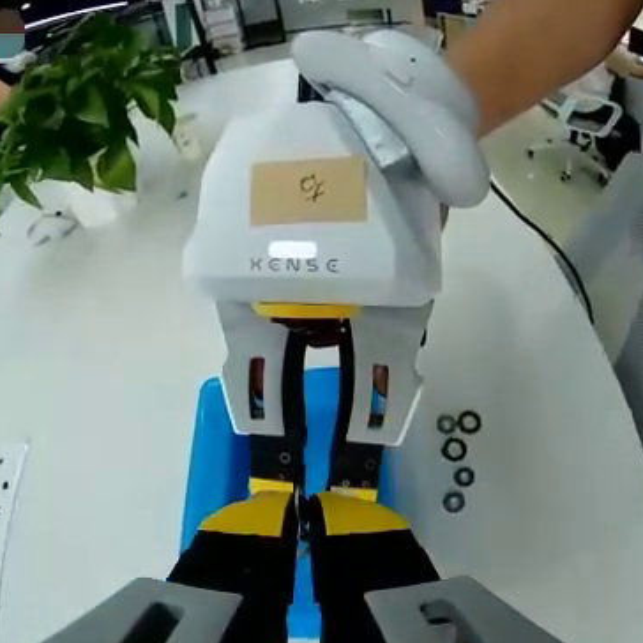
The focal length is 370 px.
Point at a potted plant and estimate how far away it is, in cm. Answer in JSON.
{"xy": [71, 133], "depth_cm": 37.6}
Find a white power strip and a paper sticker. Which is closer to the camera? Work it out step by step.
White power strip: pixel (4, 472), depth ≈ 27.5 cm
Paper sticker: pixel (315, 189), depth ≈ 7.6 cm
Depths: 7.6 < 27.5
Closer to the camera: paper sticker
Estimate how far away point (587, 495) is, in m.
0.191
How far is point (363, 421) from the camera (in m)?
0.146
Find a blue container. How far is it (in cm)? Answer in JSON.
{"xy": [219, 454], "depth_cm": 24.6}
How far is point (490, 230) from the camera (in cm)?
38.7
